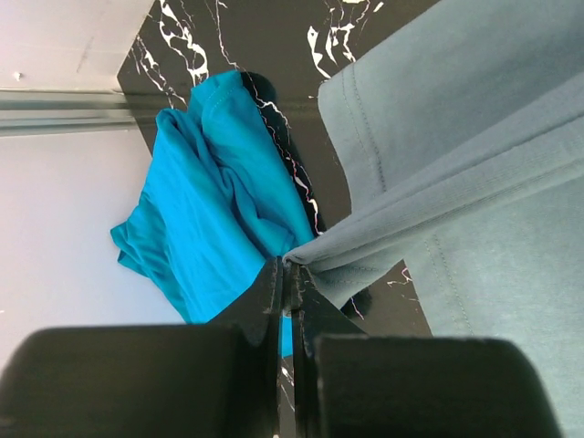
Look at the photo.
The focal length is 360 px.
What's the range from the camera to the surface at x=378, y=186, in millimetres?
213

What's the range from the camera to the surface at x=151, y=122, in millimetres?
359

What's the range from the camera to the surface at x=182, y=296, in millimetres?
369

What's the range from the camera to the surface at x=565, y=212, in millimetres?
152

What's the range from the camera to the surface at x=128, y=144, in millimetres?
411

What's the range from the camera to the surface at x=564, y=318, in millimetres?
175

